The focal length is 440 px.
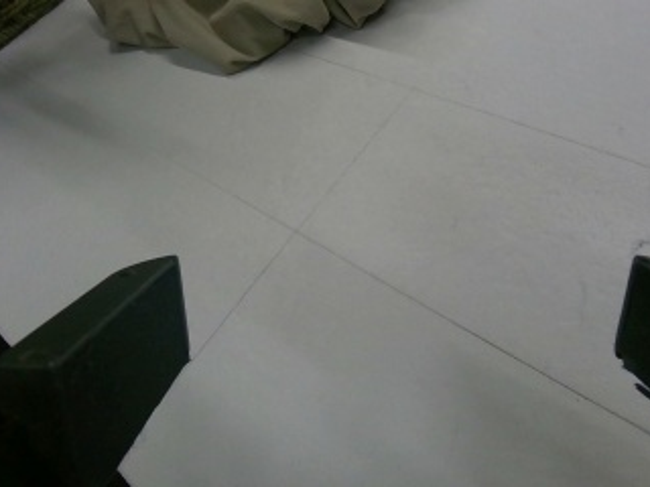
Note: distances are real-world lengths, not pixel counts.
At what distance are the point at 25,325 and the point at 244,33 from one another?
0.179m

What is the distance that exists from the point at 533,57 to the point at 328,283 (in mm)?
146

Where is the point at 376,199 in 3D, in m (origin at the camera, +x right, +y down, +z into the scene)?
(0.023, -0.019, 0.188)

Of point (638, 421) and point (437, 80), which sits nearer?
point (638, 421)

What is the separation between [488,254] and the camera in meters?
0.163

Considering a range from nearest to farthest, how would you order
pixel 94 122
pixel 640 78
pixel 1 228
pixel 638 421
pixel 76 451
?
pixel 76 451
pixel 638 421
pixel 640 78
pixel 1 228
pixel 94 122

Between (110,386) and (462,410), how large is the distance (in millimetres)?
109

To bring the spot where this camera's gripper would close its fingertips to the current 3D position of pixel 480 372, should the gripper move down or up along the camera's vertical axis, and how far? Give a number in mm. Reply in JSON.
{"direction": "down", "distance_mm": 37}

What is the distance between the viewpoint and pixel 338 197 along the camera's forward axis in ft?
0.638

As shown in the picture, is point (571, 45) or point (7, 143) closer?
point (571, 45)

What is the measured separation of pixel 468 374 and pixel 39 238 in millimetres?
214

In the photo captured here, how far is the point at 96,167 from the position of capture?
9.72 inches

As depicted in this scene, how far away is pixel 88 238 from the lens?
0.222 metres

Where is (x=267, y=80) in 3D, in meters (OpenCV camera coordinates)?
(-0.031, -0.090, 0.245)

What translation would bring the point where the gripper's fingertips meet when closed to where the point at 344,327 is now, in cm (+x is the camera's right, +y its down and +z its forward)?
(-1.0, 2.5, 5.4)

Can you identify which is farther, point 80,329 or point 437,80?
point 437,80

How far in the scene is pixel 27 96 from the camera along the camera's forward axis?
29.8cm

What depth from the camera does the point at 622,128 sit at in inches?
6.78

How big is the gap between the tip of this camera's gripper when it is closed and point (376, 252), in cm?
6.5

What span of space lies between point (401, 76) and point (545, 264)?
12.0cm

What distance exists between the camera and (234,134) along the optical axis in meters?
0.231

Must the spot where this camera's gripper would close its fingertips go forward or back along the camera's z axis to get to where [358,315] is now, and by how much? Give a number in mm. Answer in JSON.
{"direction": "forward", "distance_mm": 55}

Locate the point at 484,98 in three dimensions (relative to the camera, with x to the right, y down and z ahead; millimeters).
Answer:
(74, -67, 199)

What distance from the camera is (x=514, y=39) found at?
0.212 meters

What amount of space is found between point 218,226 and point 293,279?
0.048m

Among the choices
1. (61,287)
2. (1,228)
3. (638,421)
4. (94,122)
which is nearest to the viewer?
(638,421)

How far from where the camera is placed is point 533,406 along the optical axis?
0.441ft
